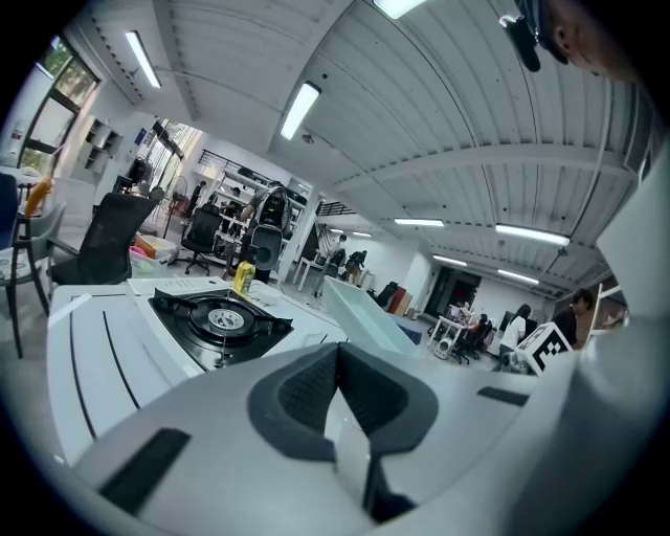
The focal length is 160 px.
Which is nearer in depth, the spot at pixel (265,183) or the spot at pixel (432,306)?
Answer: spot at pixel (265,183)
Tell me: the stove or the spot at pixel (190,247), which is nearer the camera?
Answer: stove
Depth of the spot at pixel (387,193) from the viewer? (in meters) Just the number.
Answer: 3.06
